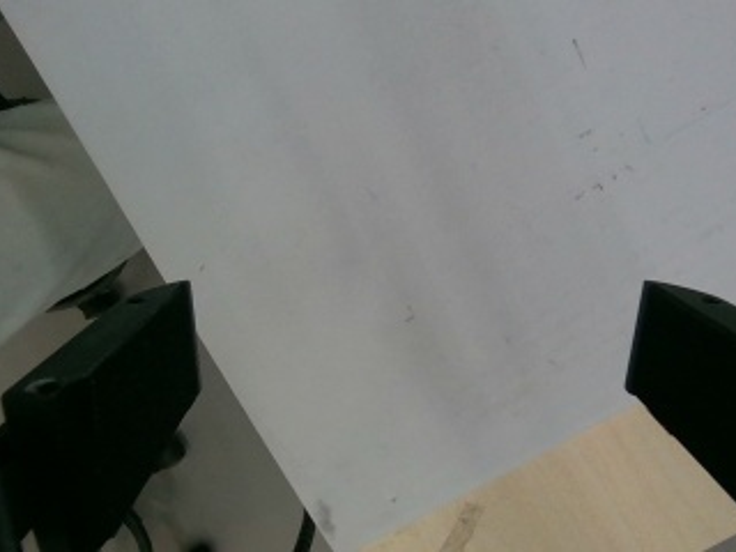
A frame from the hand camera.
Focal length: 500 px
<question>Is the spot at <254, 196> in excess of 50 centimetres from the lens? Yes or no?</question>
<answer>no</answer>
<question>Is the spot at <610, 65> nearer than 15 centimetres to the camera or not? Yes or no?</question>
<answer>no</answer>
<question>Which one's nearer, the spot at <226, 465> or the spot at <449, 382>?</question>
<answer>The spot at <449, 382> is nearer.</answer>
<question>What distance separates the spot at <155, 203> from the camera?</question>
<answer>24.9 centimetres, roughly.</answer>
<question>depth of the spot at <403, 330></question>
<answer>I'd estimate 26.3 centimetres.</answer>
